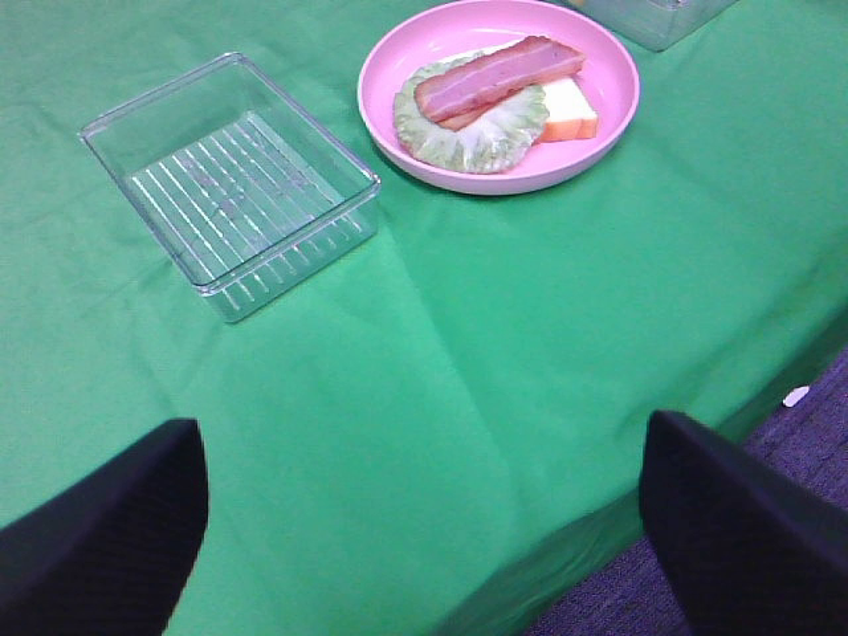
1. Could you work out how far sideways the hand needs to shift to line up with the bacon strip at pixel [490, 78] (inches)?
2.3 inches to the right
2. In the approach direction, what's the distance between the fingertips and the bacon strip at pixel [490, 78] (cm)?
41.1 centimetres
